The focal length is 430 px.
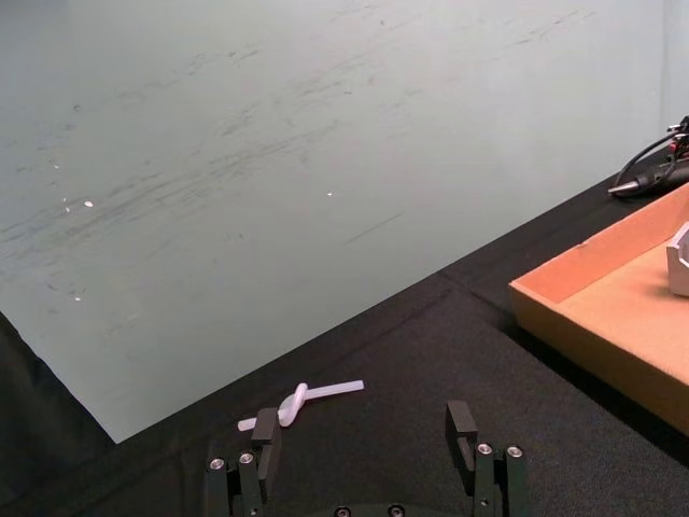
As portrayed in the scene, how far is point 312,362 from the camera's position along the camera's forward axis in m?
0.388

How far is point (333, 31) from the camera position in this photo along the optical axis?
2.061 ft

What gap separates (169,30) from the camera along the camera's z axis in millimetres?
561

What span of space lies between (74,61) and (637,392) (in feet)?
2.208

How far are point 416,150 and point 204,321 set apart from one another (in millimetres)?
454

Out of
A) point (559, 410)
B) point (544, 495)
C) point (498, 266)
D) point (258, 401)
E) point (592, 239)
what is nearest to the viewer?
point (544, 495)

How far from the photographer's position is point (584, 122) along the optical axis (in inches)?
32.72

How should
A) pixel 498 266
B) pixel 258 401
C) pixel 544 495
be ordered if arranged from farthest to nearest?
pixel 498 266 → pixel 258 401 → pixel 544 495

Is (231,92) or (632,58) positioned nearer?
(231,92)

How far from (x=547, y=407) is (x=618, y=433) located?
0.039 meters

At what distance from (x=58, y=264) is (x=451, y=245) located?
643 mm

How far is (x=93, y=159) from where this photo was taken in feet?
1.873

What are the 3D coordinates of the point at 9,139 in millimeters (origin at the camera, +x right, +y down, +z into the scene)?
(-429, -143, 535)

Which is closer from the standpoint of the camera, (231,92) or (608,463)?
(608,463)

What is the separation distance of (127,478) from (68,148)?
0.433m

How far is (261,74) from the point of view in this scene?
2.007 ft

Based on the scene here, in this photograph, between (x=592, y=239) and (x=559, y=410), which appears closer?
(x=559, y=410)

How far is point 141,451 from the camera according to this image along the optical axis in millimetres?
364

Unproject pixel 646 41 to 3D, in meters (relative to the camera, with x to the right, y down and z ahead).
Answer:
(0.590, -0.413, 0.825)

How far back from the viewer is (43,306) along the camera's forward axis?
0.600 metres

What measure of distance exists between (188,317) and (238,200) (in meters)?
0.203

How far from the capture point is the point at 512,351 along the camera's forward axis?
310 mm

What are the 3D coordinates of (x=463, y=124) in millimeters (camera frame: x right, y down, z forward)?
(206, -224, 743)
